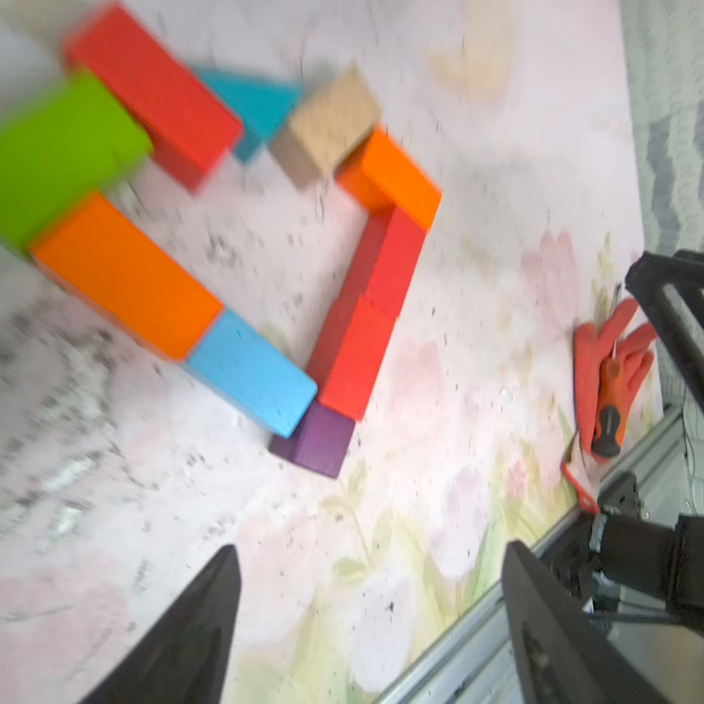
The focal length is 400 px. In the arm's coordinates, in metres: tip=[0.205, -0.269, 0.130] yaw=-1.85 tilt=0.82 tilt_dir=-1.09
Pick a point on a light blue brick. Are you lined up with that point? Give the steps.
Light blue brick: pixel (252, 376)
Spot straight below the gripper: (214, 466)
Offset right in the picture ≈ 0.008 m
Offset up in the picture ≈ 0.043 m
Picture right, in the arm's axes = (cos(yaw), sin(yaw)) = (cos(-1.85), sin(-1.85)) = (-0.276, -0.961)
Picture up, in the arm's axes = (-sin(yaw), cos(yaw)) = (0.961, -0.276)
Move = offset right × picture right + offset up × picture up = 0.008 × (-0.276, -0.961) + 0.043 × (0.961, -0.276) = (0.039, -0.020) m
Goal = tip + move = (0.205, -0.269) + (0.039, -0.020) = (0.244, -0.289) m
Distance to move = √(0.039² + (-0.020)²) = 0.044 m
Lined up (within 0.02 m)? 0.044 ≥ 0.02, so no
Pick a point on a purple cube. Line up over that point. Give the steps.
Purple cube: pixel (317, 438)
Spot straight below the gripper: (214, 466)
Offset right in the picture ≈ 0.041 m
Offset up in the picture ≈ 0.013 m
Picture right, in the arm's axes = (cos(yaw), sin(yaw)) = (cos(-1.85), sin(-1.85)) = (-0.276, -0.961)
Picture up, in the arm's axes = (-sin(yaw), cos(yaw)) = (0.961, -0.276)
Move = offset right × picture right + offset up × picture up = 0.041 × (-0.276, -0.961) + 0.013 × (0.961, -0.276) = (0.001, -0.043) m
Goal = tip + move = (0.205, -0.269) + (0.001, -0.043) = (0.206, -0.312) m
Distance to move = √(0.001² + (-0.043)²) = 0.043 m
Already lined up (within 0.02 m)? 0.043 ≥ 0.02, so no
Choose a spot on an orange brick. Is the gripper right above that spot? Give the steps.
Orange brick: pixel (129, 274)
Spot straight below the gripper: (214, 466)
Offset right in the picture ≈ -0.042 m
Offset up in the picture ≈ 0.080 m
Picture right, in the arm's axes = (cos(yaw), sin(yaw)) = (cos(-1.85), sin(-1.85)) = (-0.276, -0.961)
Picture up, in the arm's axes = (-sin(yaw), cos(yaw)) = (0.961, -0.276)
Move = offset right × picture right + offset up × picture up = -0.042 × (-0.276, -0.961) + 0.080 × (0.961, -0.276) = (0.088, 0.018) m
Goal = tip + move = (0.205, -0.269) + (0.088, 0.018) = (0.293, -0.251) m
Distance to move = √(0.088² + 0.018²) = 0.090 m
Lined up (within 0.02 m)? 0.090 ≥ 0.02, so no
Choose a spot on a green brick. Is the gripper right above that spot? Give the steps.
Green brick: pixel (41, 154)
Spot straight below the gripper: (214, 466)
Offset right in the picture ≈ -0.069 m
Offset up in the picture ≈ 0.116 m
Picture right, in the arm's axes = (cos(yaw), sin(yaw)) = (cos(-1.85), sin(-1.85)) = (-0.276, -0.961)
Picture up, in the arm's axes = (-sin(yaw), cos(yaw)) = (0.961, -0.276)
Move = offset right × picture right + offset up × picture up = -0.069 × (-0.276, -0.961) + 0.116 × (0.961, -0.276) = (0.131, 0.034) m
Goal = tip + move = (0.205, -0.269) + (0.131, 0.034) = (0.336, -0.235) m
Distance to move = √(0.131² + 0.034²) = 0.135 m
Lined up (within 0.02 m)? 0.135 ≥ 0.02, so no
